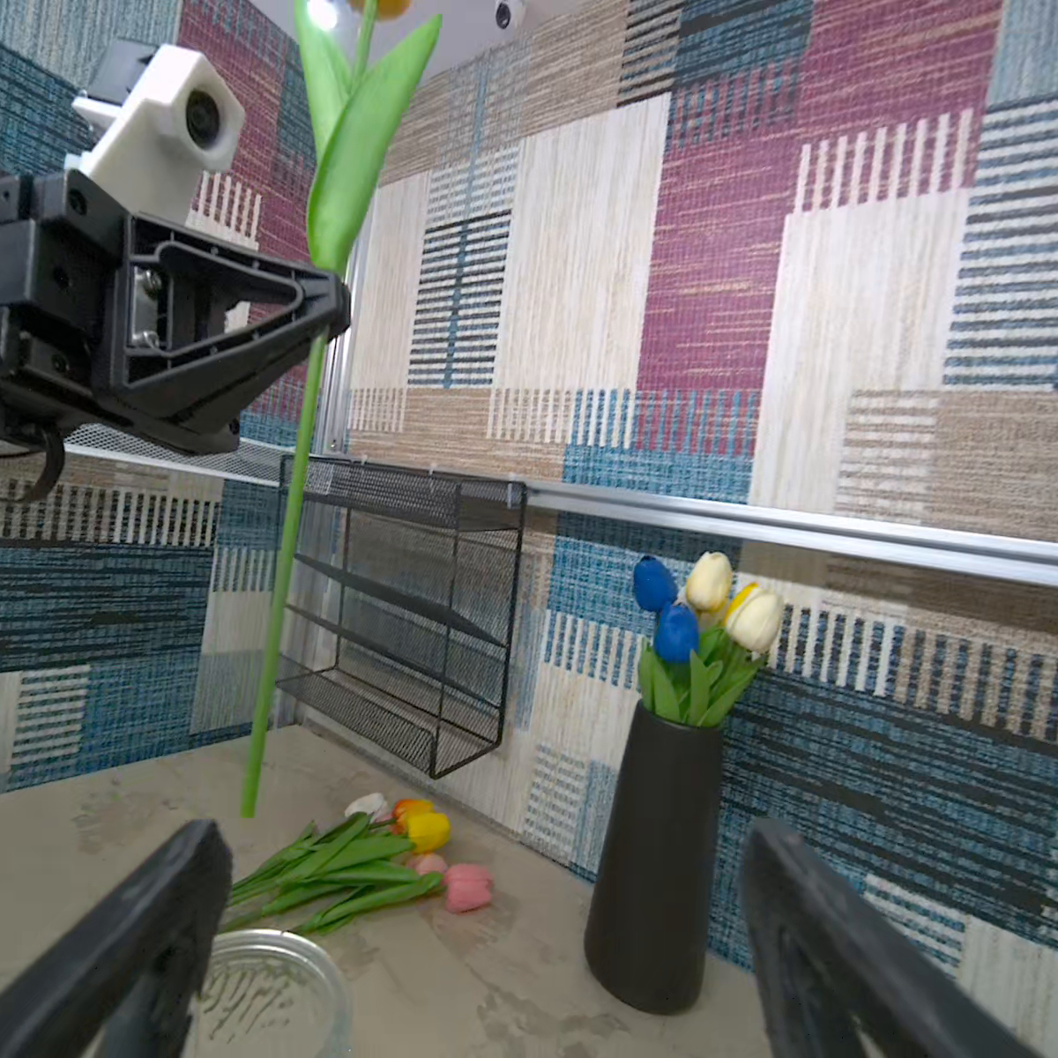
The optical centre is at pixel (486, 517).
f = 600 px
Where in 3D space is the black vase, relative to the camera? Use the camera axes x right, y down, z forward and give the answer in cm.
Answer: 13.0, 28.9, 46.9
